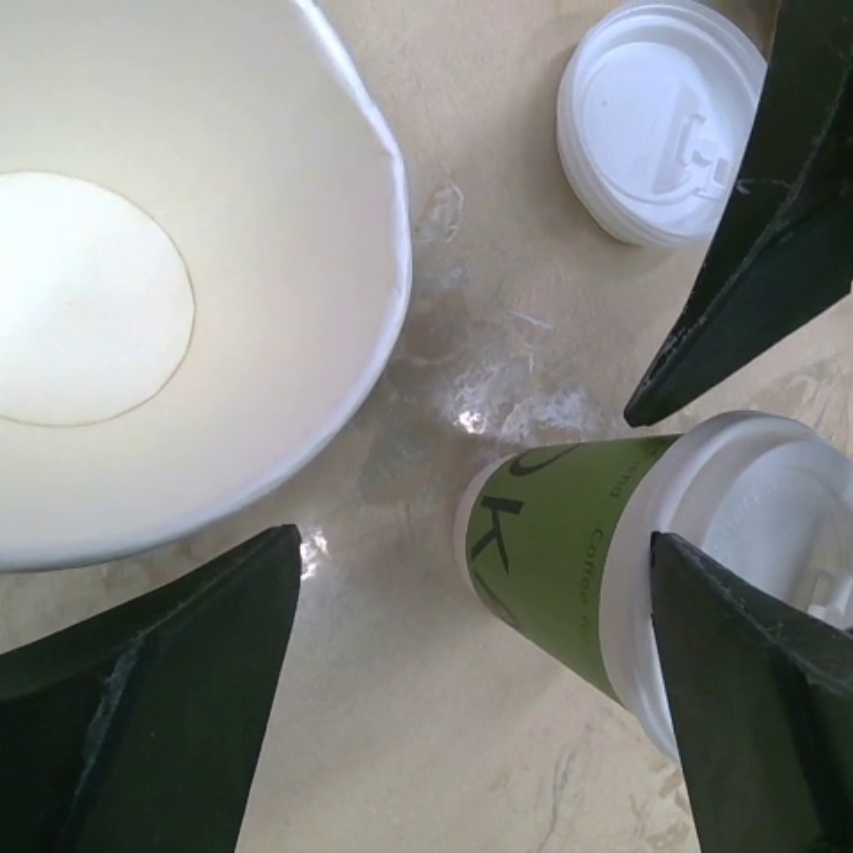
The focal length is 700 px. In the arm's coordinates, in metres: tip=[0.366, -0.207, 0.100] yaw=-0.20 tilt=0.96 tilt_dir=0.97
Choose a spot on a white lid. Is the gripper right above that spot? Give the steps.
White lid: pixel (661, 87)
Spot straight below the gripper: (343, 508)
Error right in the picture ≈ 0.122 m
Error up in the picture ≈ 0.163 m
Picture right, in the arm's axes = (cos(yaw), sin(yaw)) = (cos(-0.20), sin(-0.20)) = (0.980, -0.199)
Picture up, in the arm's axes = (-sin(yaw), cos(yaw)) = (0.199, 0.980)
Move = error right × picture right + error up × picture up = 0.122 × (0.980, -0.199) + 0.163 × (0.199, 0.980) = (0.152, 0.135) m
New position = tip + move = (0.366, -0.207) + (0.152, 0.135) = (0.518, -0.072) m
Distance to move = √(0.152² + 0.135²) = 0.203 m
Lined up (within 0.02 m)? 0.203 ≥ 0.02, so no
